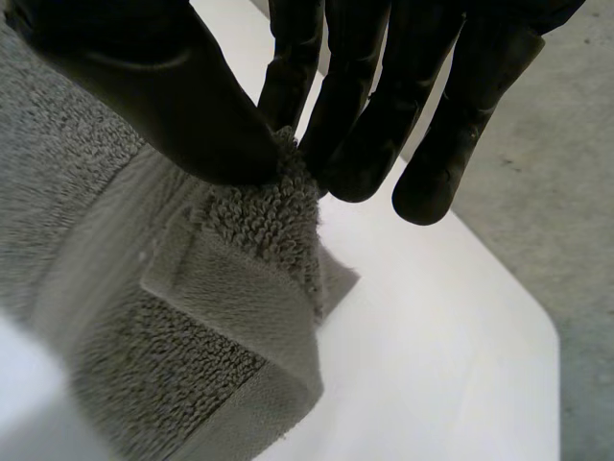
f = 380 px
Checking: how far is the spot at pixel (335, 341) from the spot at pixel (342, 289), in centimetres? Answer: Just about 5.4 cm.
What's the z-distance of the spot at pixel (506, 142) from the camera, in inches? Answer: About 20.8 in from the camera.
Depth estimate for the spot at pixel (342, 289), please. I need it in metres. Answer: Approximately 0.349 m.
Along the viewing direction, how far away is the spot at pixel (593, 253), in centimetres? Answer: Maybe 51.9 cm.
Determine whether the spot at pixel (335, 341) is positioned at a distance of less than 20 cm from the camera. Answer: No.
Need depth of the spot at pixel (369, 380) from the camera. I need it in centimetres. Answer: About 30.8 cm from the camera.
